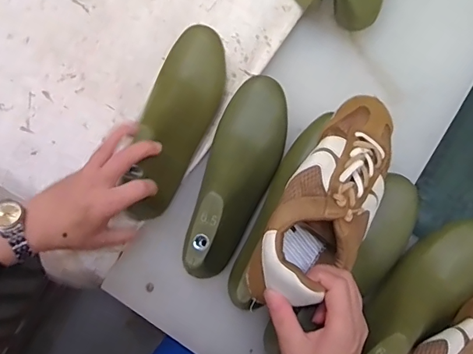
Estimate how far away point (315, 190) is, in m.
0.372
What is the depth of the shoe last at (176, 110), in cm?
48.6
